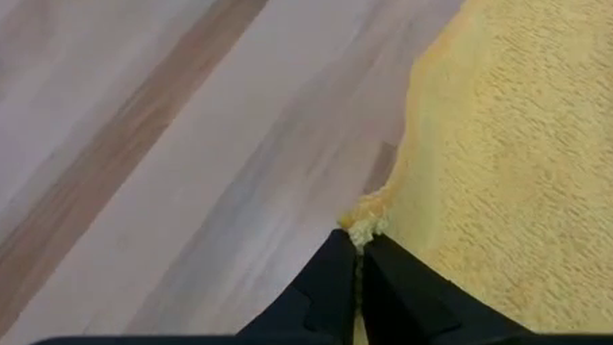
depth at the spot at pixel (92, 62): 23 cm.
less depth (the spot at pixel (512, 271) vs the spot at pixel (558, 50)): The spot at pixel (512, 271).
lens-to-spot at pixel (471, 187) distance: 17 cm.
